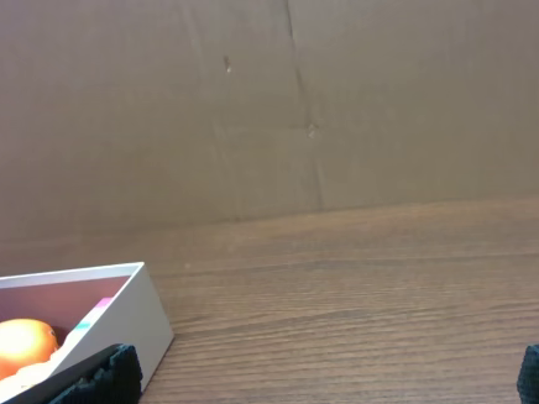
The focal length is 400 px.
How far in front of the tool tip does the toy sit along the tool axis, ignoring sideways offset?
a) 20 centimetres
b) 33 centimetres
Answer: a) 20 centimetres
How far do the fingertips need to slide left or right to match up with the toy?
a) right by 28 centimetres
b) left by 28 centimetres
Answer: b) left by 28 centimetres
